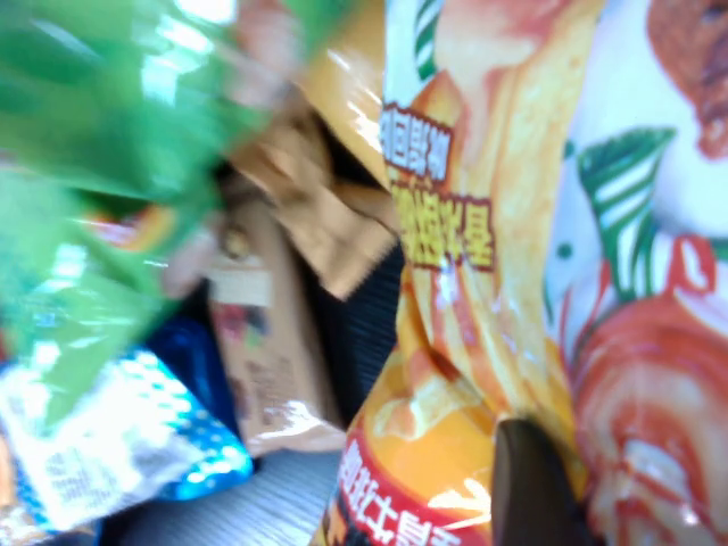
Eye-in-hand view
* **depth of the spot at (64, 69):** 23 centimeters
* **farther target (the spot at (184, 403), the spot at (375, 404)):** the spot at (184, 403)
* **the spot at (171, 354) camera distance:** 33 centimeters
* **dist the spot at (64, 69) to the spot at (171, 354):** 15 centimeters
